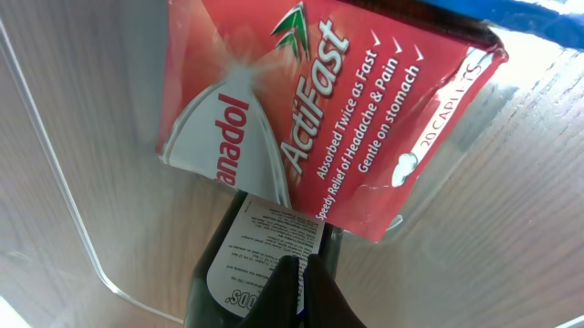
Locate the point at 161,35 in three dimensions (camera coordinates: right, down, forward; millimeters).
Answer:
(-54, -52, 119)

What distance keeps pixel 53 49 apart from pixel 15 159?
0.370ft

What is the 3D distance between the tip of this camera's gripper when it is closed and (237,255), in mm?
20

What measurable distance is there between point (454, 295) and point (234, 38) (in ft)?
0.60

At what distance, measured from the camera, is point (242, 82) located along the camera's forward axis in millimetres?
76

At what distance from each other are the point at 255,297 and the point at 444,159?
0.09 metres

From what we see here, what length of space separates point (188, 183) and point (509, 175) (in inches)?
6.15

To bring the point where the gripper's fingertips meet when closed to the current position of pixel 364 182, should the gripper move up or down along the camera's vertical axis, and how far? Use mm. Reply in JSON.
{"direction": "up", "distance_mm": 28}

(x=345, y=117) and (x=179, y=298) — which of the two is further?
(x=179, y=298)

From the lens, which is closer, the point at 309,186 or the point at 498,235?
the point at 309,186

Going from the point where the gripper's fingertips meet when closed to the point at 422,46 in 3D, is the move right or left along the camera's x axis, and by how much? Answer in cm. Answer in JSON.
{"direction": "right", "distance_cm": 2.8}

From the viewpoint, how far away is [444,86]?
0.217 feet

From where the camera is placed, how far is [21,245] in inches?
11.50

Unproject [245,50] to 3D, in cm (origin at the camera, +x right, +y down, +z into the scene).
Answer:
(-1.2, -2.8, 7.2)

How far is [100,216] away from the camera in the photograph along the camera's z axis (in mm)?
218

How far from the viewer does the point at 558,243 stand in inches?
5.17

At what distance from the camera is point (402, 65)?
6.6 centimetres

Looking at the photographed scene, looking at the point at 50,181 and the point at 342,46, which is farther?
the point at 50,181

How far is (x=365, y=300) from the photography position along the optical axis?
0.20 m

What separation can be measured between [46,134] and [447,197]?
0.733 ft

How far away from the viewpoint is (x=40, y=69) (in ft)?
0.48

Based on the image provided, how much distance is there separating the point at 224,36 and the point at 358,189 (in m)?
0.05

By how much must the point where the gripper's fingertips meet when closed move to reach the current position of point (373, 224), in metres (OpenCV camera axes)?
(0.027, -0.014, 0.001)

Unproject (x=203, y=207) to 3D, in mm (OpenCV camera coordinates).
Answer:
(-55, 26, 180)

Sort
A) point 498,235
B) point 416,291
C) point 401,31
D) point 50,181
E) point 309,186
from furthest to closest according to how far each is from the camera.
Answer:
point 50,181 > point 416,291 > point 498,235 > point 309,186 > point 401,31

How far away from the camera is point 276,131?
82mm

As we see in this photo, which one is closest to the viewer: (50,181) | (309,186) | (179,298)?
(309,186)
